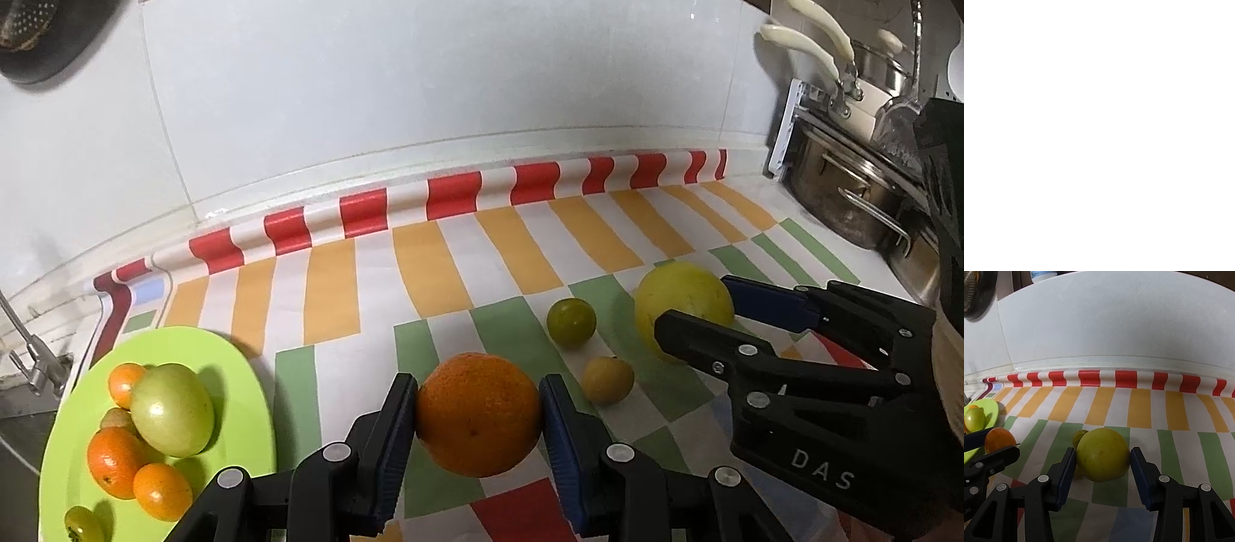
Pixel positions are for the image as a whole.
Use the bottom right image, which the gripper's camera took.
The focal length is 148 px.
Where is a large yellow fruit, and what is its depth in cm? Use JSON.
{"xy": [1103, 457], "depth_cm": 10.5}
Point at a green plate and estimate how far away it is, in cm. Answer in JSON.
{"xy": [992, 411], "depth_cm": 24.7}
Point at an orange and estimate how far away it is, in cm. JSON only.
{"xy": [999, 440], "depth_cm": 11.6}
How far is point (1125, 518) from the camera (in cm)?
11.8
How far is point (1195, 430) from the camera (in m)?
0.196
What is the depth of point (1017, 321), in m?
0.252
